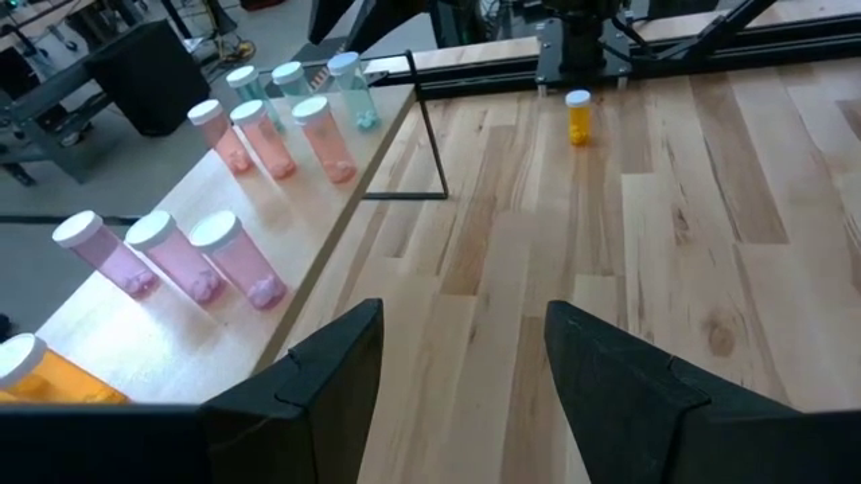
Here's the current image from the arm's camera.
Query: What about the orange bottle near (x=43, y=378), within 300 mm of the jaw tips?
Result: yes
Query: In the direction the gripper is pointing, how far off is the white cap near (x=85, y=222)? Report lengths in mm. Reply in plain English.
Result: 155 mm from the fingertips.
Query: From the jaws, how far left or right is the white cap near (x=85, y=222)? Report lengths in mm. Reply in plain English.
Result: It's 224 mm to the left.
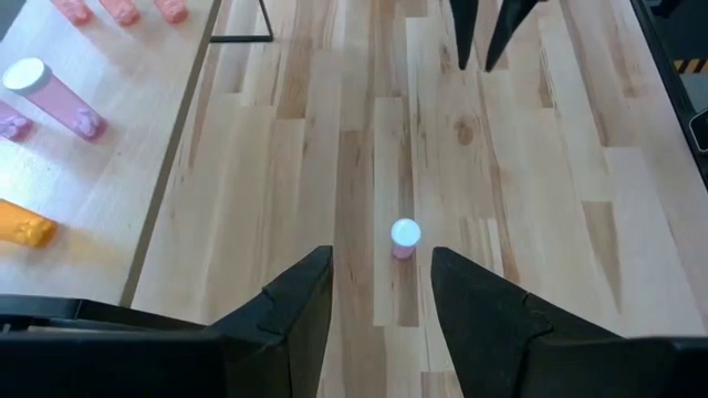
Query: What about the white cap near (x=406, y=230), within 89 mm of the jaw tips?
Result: no
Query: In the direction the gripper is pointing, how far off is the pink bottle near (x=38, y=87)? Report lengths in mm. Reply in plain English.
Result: 172 mm from the fingertips.
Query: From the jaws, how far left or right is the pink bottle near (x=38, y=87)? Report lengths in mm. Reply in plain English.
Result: It's 241 mm to the left.
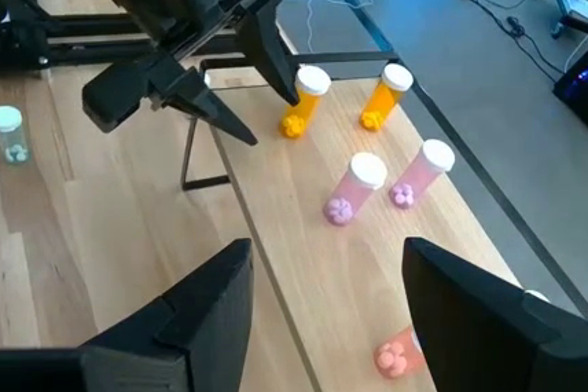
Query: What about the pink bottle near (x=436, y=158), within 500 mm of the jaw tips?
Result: yes
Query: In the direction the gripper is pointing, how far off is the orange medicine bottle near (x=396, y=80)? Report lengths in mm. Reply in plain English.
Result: 282 mm from the fingertips.
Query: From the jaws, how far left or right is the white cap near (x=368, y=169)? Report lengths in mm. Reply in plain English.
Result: It's 40 mm to the right.
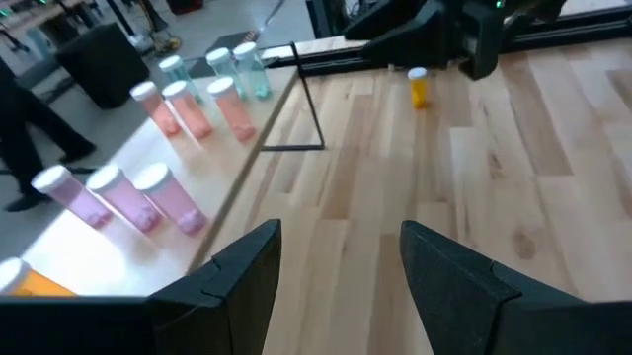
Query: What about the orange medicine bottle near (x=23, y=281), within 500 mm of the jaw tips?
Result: yes
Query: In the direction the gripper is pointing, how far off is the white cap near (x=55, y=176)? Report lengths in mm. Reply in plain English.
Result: 150 mm from the fingertips.
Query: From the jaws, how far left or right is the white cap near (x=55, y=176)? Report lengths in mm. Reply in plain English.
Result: It's 228 mm to the left.
